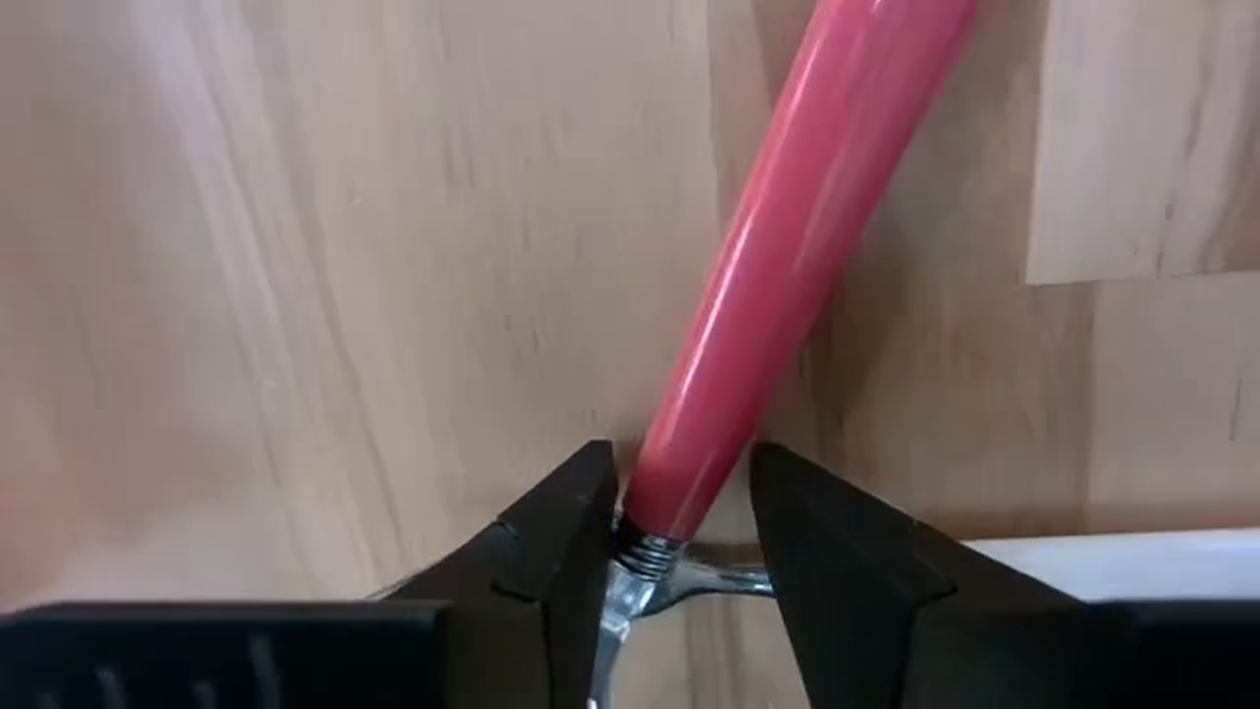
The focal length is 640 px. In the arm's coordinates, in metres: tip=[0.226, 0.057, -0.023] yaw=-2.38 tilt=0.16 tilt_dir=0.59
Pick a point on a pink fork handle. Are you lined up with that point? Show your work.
Pink fork handle: at (881, 46)
Spot straight below the gripper: (693, 472)
Gap right in the picture ~ 0.020 m
Gap up in the picture ~ 0.063 m
Picture right, in the arm's axes = (cos(yaw), sin(yaw)) = (cos(-2.38), sin(-2.38)) = (-0.724, -0.690)
Picture up, in the arm's axes = (-sin(yaw), cos(yaw)) = (0.690, -0.724)
Move = gap right * picture right + gap up * picture up = 0.020 * (-0.724, -0.690) + 0.063 * (0.690, -0.724) = (0.029, -0.059) m
New position = tip + move = (0.226, 0.057) + (0.029, -0.059) = (0.255, -0.002) m
Distance to move = sqrt(0.029**2 + (-0.059)**2) = 0.066 m
Lined up (within 0.02 m)? 0.066 >= 0.02, so no
